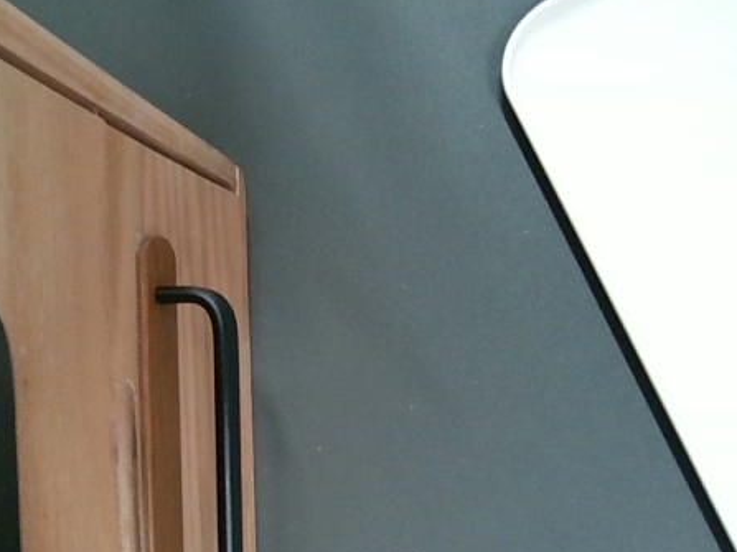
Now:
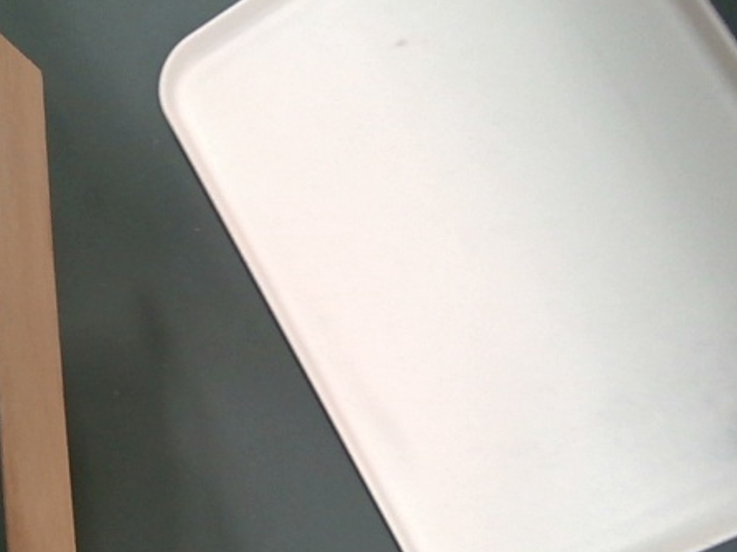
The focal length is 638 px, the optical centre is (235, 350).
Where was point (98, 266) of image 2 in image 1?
[398, 261]
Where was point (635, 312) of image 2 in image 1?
out of view
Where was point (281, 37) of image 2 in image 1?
[662, 1]
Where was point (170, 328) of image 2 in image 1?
[481, 337]
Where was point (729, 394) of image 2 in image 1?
out of view
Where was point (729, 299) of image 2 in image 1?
out of view
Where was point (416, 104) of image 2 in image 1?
out of view
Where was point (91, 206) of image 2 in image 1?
[394, 194]
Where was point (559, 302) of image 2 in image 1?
out of view
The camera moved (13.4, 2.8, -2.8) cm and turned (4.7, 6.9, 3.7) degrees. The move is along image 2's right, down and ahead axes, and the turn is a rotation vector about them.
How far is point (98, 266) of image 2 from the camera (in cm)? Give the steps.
In image 1: (398, 261)
Lens distortion: small
With the camera's turn undone = (398, 261) rotated by (-4.7, -6.9, -3.7) degrees = (313, 308)
Parallax in x = 313 - 98 = 215 px
Pixels from centre = 313 - 235 = 78 px
Depth = (focal length * move right - pixels from centre * move ahead) / parallax = (638 * 13.4 - 78 * (-2.8)) / 215 = (8549.2 - (-218.4)) / 215 = 8767.6 / 215 = 40.8 cm
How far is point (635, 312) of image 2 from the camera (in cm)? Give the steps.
In image 1: out of view, so can't triangulate
Depth by eye ~ 33.8 cm
